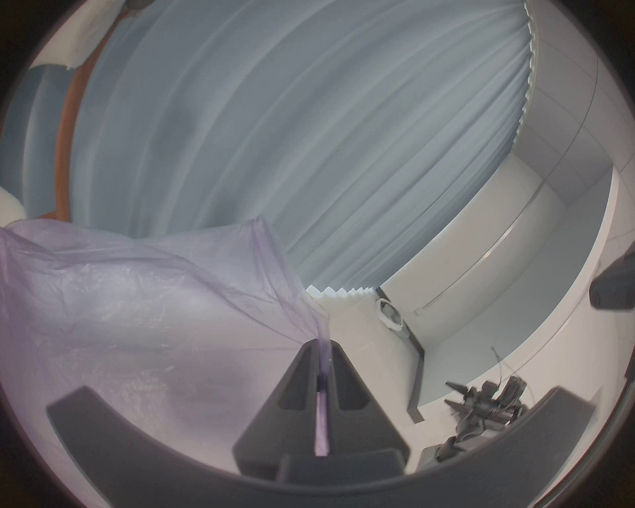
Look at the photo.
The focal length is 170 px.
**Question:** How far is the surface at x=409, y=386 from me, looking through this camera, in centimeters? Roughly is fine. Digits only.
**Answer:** 107

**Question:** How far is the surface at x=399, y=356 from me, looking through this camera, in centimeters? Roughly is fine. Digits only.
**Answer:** 134

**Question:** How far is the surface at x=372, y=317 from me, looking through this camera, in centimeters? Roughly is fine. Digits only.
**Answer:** 156

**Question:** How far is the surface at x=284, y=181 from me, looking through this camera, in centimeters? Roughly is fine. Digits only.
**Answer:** 39

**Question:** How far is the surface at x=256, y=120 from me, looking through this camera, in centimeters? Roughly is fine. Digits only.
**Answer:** 31

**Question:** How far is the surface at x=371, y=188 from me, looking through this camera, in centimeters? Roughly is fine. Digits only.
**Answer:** 64

